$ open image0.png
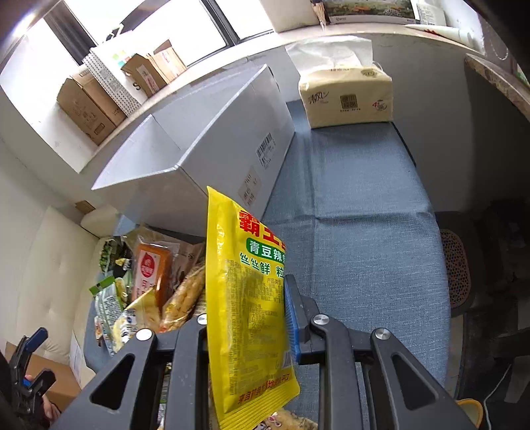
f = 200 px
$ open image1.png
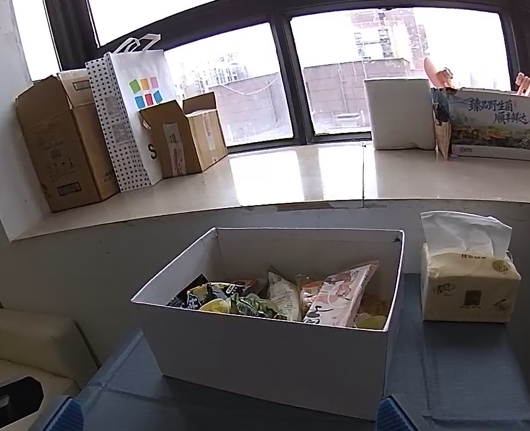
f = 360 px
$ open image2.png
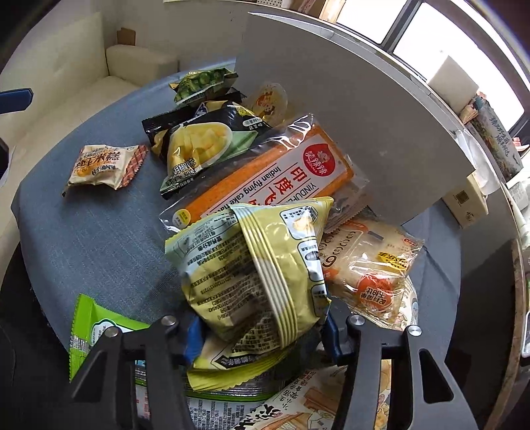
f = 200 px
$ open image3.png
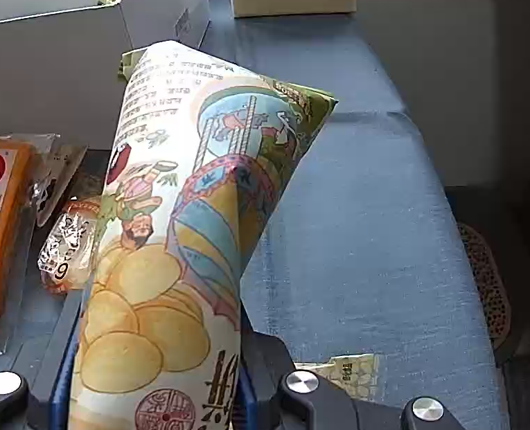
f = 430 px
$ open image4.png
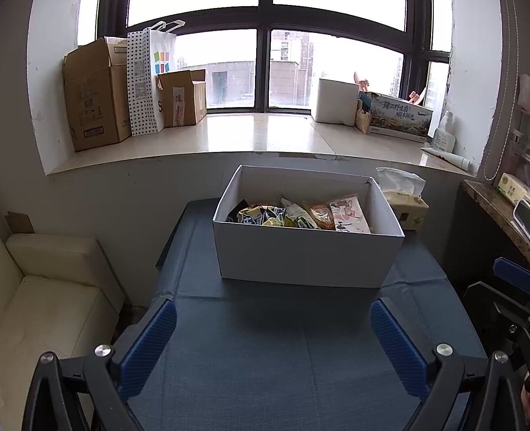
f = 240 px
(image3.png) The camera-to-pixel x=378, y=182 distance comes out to two hundred eighty-three millimetres.
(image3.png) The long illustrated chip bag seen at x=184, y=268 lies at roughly eighty-one millimetres from the camera.
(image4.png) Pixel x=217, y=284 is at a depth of three hundred eighty-three millimetres.
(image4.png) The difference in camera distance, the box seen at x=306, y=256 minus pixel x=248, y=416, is one hundred thirty-seven millimetres.
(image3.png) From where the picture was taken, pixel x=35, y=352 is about seventy-seven millimetres away.
